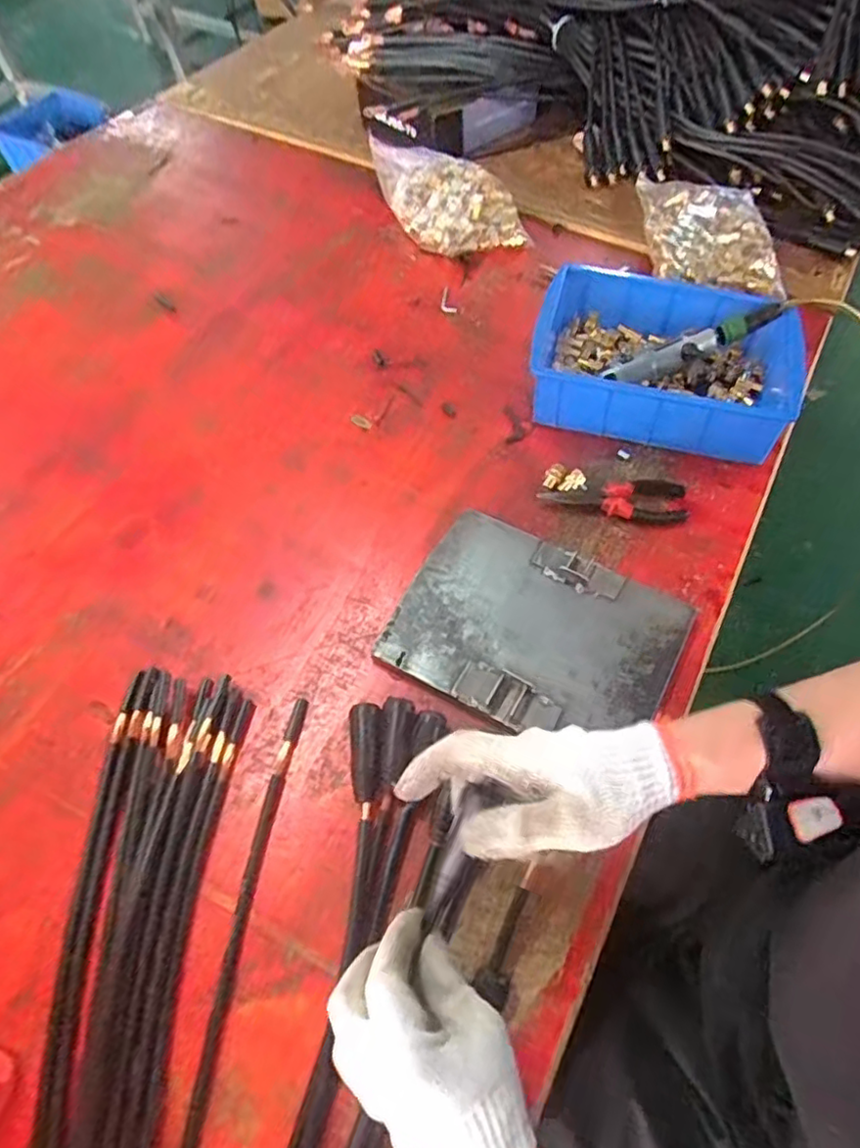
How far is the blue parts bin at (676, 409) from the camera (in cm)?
75.9
